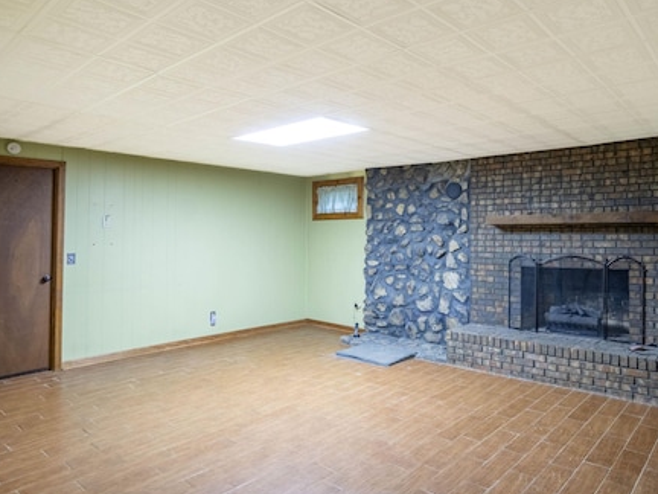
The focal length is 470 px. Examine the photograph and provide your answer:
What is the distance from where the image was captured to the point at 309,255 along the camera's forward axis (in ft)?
24.0

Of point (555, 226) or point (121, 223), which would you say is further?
point (121, 223)

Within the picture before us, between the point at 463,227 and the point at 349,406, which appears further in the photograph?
the point at 463,227

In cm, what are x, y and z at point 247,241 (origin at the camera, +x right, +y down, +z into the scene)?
(-109, -8, 666)

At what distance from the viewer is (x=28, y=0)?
74.3 inches

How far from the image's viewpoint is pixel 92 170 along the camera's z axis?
5291 mm

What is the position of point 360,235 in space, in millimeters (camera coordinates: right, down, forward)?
(457, -166, 6535)

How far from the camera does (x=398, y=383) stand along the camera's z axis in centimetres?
436

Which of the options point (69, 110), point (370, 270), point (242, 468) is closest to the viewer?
point (242, 468)

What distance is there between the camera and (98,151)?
5322 mm

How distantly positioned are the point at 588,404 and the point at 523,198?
2111mm

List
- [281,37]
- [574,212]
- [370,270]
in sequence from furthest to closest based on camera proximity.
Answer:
[370,270]
[574,212]
[281,37]

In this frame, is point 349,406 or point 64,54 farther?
point 349,406

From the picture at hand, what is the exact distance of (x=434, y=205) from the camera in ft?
18.3

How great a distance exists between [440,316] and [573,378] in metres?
1.80

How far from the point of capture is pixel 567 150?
438cm

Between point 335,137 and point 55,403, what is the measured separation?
3.19 metres

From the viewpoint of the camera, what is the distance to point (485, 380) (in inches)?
171

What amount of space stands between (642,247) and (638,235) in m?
0.11

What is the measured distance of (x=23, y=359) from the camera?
16.4 ft

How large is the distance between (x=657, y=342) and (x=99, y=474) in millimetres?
4304

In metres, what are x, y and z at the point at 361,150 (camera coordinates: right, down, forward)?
(0.35, -1.01, 4.82)

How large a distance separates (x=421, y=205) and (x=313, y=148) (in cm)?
170
